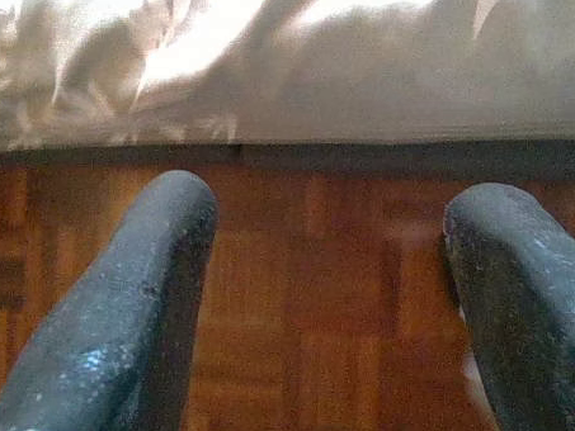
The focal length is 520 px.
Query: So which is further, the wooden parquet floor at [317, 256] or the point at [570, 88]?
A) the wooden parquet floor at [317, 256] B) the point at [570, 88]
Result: A
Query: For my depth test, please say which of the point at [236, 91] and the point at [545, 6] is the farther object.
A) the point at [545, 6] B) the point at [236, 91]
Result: B
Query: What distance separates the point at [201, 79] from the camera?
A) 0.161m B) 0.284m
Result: B
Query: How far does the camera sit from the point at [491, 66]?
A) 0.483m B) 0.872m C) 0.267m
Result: C
